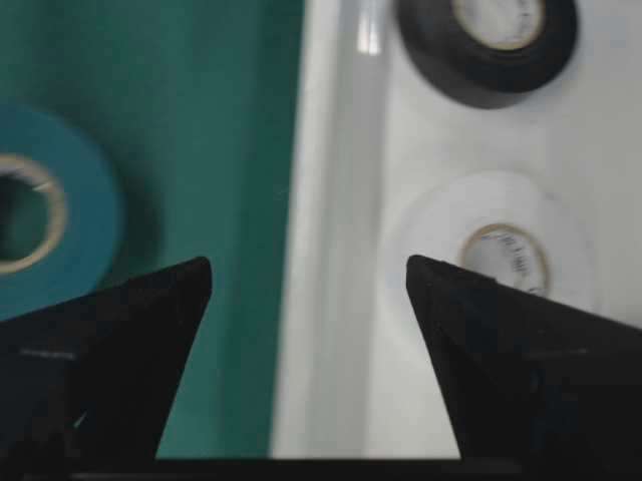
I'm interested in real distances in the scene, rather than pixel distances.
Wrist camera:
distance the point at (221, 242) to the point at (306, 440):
7.8 cm
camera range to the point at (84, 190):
20.4 cm
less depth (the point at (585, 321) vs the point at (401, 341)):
the point at (585, 321)
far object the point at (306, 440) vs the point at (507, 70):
the point at (507, 70)
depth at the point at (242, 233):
23.1 cm
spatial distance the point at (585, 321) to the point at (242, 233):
14.9 cm
